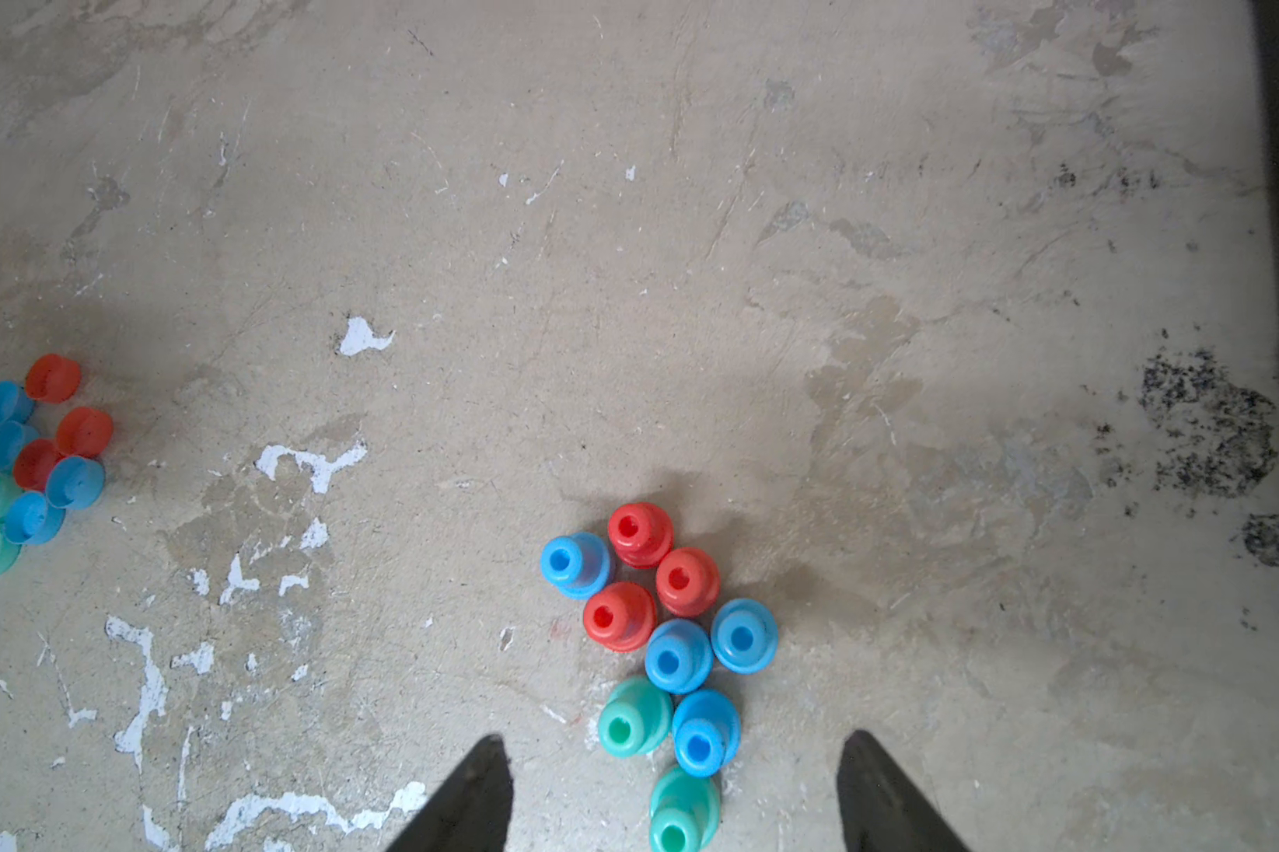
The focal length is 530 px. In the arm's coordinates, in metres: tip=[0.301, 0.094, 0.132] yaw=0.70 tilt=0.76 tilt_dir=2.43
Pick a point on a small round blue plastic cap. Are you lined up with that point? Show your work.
Small round blue plastic cap: at (75, 483)
Going straight down, the gripper lands at: (717, 694)
Error right in the image ~ -0.335 m
Error up in the image ~ 0.088 m
Image right, in the arm's axes = (cos(yaw), sin(yaw)) = (cos(0.70), sin(0.70)) = (0.765, 0.644)
Image up, in the arm's axes = (-sin(yaw), cos(yaw)) = (-0.644, 0.765)
Move = error right * image right + error up * image up = -0.335 * (0.765, 0.644) + 0.088 * (-0.644, 0.765) = (-0.313, -0.148) m
Goal = tip + move = (0.301, 0.094) + (-0.313, -0.148) = (-0.012, -0.054) m
Length of the move = sqrt((-0.313)**2 + (-0.148)**2) = 0.346 m
Lined up (within 0.02 m)? 0.346 >= 0.02, so no
